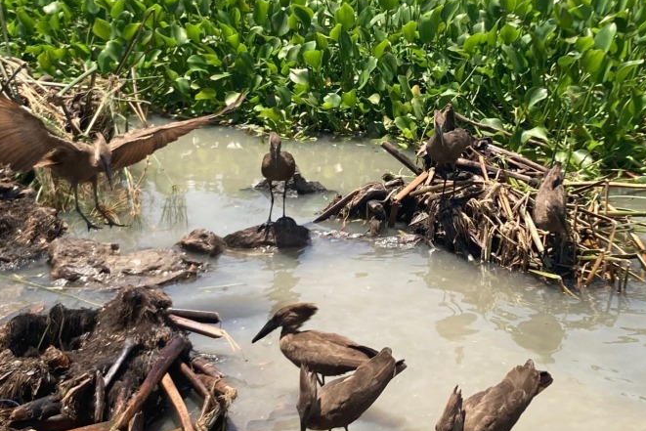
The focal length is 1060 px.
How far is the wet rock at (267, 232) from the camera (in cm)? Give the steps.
Edges: (223, 238), (310, 233)
Actual size ≈ 36.6 cm
Size in the image = √((310 − 223)² + (238 − 233)²) = 87 px
Distance = focal length × actual size / size in the image = 1060 × 36.6 / 87 = 445.9 cm
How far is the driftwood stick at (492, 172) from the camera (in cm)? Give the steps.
Edges: (456, 163), (539, 184)
Actual size ≈ 35.6 cm
Size in the image = √((539 − 456)² + (184 − 163)²) = 86 px
Distance = focal length × actual size / size in the image = 1060 × 35.6 / 86 = 438.8 cm
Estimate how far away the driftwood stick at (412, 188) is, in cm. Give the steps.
Edges: (392, 200), (434, 171)
Actual size ≈ 21.9 cm
Size in the image = √((434 − 392)² + (200 − 171)²) = 51 px
Distance = focal length × actual size / size in the image = 1060 × 21.9 / 51 = 455.2 cm
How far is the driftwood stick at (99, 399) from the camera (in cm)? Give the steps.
Edges: (101, 372), (98, 422)
Actual size ≈ 14.8 cm
Size in the image = √((101 − 98)² + (422 − 372)²) = 50 px
Distance = focal length × actual size / size in the image = 1060 × 14.8 / 50 = 313.8 cm
